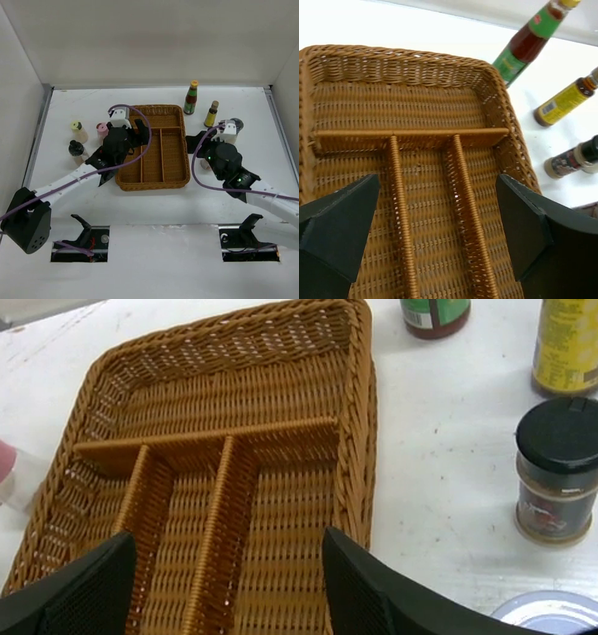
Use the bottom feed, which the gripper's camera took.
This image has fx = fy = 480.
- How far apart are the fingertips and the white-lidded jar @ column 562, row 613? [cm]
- Something like 14.5 centimetres.
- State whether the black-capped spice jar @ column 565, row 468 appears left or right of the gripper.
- Right for the black-capped spice jar @ column 565, row 468.
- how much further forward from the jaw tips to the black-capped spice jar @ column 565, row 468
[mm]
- About 57 millimetres along the axis.
